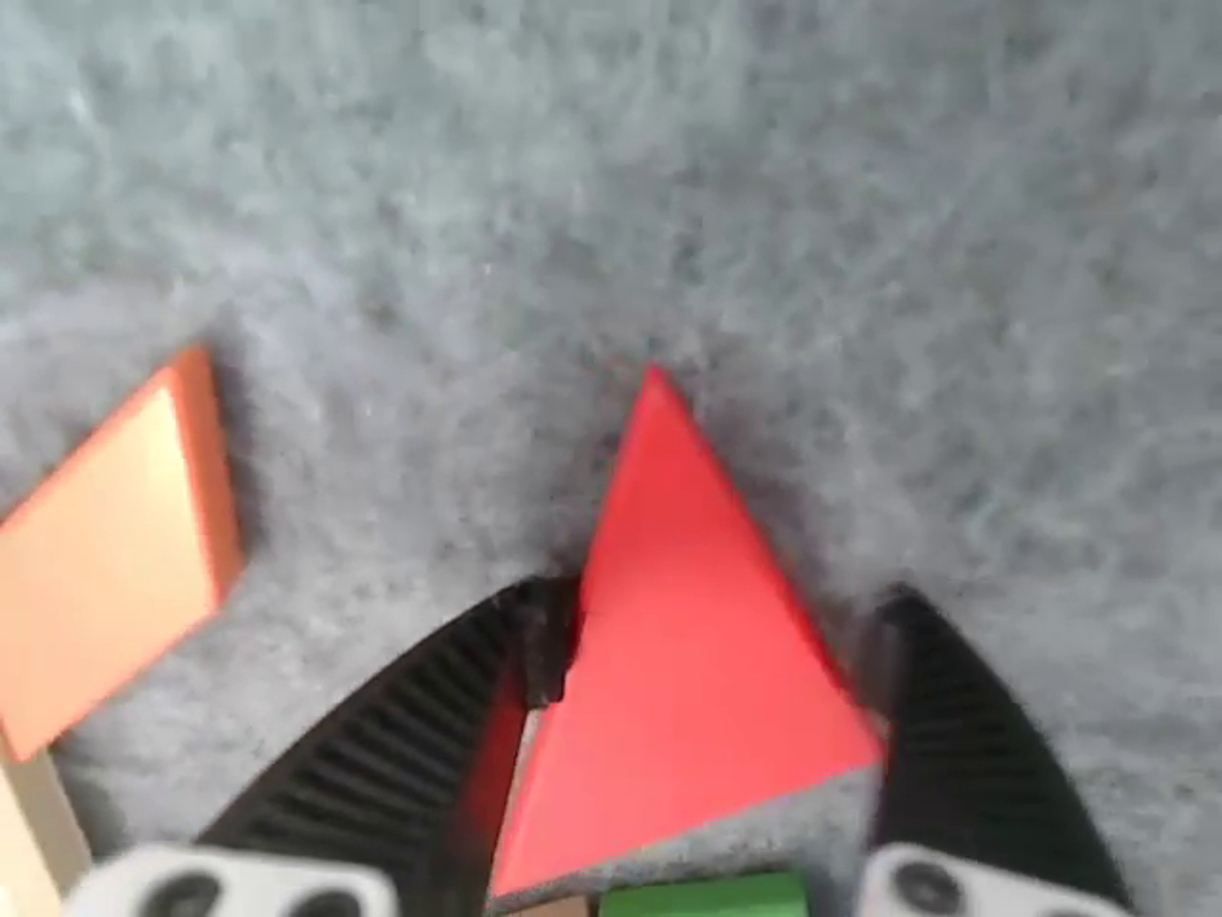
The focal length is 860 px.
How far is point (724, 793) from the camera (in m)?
0.128
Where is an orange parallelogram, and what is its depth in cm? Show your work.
Pixel: (121, 554)
Edge pixels: (43, 485), (186, 631)
Size in pixels = sqrt((186 - 43)^2 + (631 - 485)^2) = 204 px
Physical size: about 2.5 cm
Depth = focal length * physical size / size in pixels = 860 * 2.5 / 204 = 10.5 cm
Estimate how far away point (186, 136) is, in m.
0.094
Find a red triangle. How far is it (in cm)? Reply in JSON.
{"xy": [707, 707], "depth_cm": 12.1}
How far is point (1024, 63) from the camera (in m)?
0.087
